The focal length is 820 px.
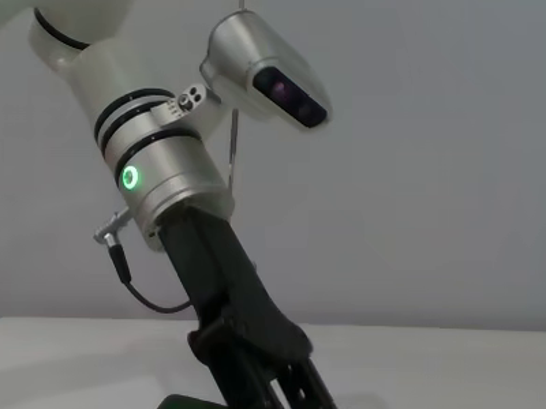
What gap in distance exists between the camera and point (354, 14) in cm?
75.8

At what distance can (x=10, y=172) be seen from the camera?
29.44 inches

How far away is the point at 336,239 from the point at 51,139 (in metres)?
0.288

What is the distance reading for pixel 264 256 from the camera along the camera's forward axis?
80.3 cm

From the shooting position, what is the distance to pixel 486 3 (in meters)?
0.775

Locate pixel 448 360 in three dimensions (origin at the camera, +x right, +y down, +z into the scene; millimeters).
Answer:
(156, 140, 762)

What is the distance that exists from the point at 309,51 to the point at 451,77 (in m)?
0.139

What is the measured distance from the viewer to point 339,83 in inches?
30.43

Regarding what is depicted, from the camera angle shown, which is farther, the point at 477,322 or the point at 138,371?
the point at 477,322

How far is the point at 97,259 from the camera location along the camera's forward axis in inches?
30.72

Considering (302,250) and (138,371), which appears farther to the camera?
(302,250)

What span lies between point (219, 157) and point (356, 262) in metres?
0.174

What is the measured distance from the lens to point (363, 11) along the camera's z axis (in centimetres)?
75.9

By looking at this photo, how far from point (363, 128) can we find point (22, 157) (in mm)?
319

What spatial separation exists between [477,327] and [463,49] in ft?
0.923

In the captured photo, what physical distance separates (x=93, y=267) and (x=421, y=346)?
0.317 m

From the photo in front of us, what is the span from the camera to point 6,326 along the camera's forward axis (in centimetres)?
74.0

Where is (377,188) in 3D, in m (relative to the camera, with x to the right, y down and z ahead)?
(0.101, -0.015, 0.805)

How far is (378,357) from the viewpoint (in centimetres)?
75.4

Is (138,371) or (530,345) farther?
(530,345)

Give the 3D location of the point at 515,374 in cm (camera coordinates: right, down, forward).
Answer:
(21.0, 14.7, 74.7)
